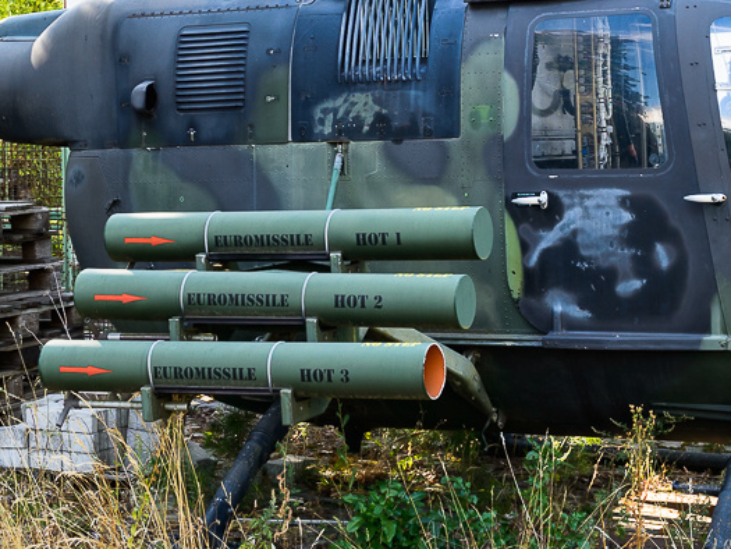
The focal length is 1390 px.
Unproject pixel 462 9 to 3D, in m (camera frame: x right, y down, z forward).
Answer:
(0.39, -1.06, 5.50)

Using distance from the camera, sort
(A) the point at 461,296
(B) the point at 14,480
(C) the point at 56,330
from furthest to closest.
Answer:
(C) the point at 56,330
(B) the point at 14,480
(A) the point at 461,296

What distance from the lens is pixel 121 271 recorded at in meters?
5.40

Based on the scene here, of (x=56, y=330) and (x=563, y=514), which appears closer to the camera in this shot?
(x=563, y=514)

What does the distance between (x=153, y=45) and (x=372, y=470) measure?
8.09ft

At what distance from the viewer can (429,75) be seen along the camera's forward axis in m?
5.46

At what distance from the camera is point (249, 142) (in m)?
5.75

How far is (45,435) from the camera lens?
6823 mm

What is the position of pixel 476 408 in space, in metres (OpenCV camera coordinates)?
(0.44, 0.53, 5.59)

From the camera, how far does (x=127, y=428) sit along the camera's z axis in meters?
6.88

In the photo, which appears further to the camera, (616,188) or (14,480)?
(14,480)

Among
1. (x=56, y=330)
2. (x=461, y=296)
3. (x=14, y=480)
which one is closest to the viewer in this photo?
(x=461, y=296)

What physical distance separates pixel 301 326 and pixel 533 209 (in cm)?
99

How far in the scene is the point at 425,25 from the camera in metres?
5.51

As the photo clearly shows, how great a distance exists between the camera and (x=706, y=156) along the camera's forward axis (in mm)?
5045

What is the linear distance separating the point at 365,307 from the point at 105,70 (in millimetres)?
1924

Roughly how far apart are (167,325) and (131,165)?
29.1 inches

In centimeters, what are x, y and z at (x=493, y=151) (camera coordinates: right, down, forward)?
(49, -48, 536)

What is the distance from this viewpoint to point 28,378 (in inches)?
298

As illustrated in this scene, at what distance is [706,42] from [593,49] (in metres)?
0.42

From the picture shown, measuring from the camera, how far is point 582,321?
527 centimetres

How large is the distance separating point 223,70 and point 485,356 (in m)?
1.62
